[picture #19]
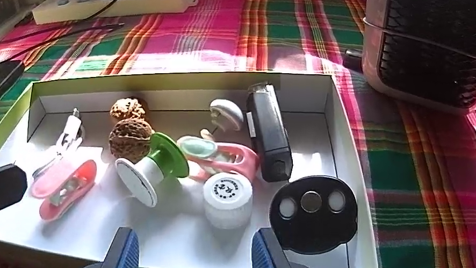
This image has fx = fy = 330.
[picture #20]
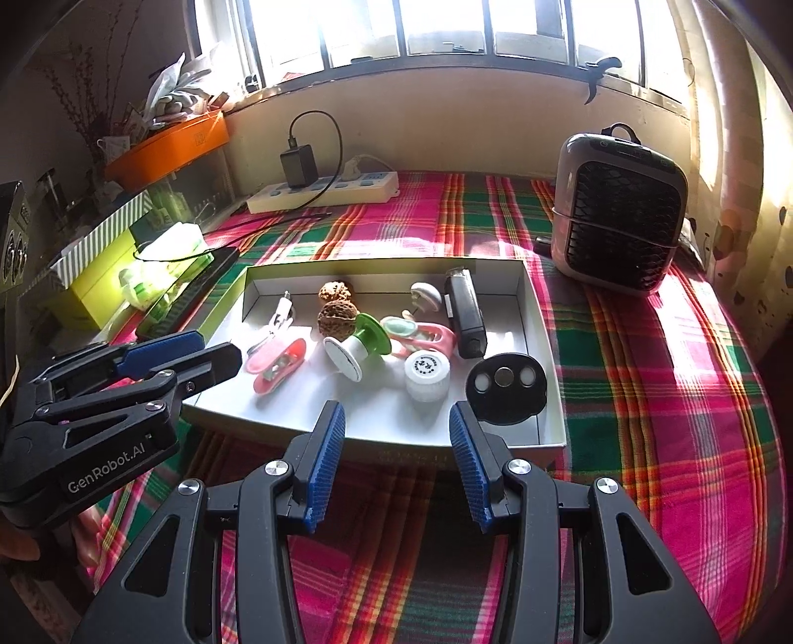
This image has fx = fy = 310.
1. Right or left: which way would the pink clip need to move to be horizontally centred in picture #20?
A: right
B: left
A: right
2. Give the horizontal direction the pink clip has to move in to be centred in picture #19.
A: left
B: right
B: right
